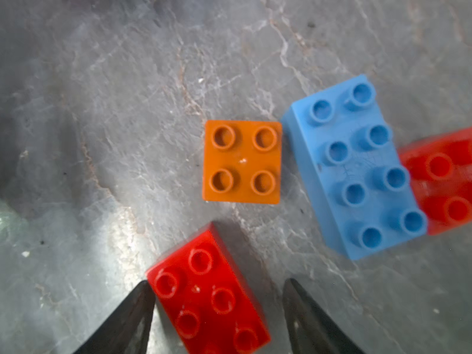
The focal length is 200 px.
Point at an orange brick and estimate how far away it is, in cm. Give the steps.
Position in the image: (243, 144)
Edges: (204, 160), (280, 163)
Size in the image = sqrt((280 - 204)**2 + (163 - 160)**2) = 76 px
Physical size ~ 3.1 cm
Depth = focal length * physical size / size in the image = 200 * 3.1 / 76 = 8.2 cm
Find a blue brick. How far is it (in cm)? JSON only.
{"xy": [355, 176], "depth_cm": 7.9}
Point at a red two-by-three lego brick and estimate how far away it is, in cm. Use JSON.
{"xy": [211, 307], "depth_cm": 8.2}
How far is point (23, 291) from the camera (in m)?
0.104
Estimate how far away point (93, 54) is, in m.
0.107
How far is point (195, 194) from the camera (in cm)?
10.1
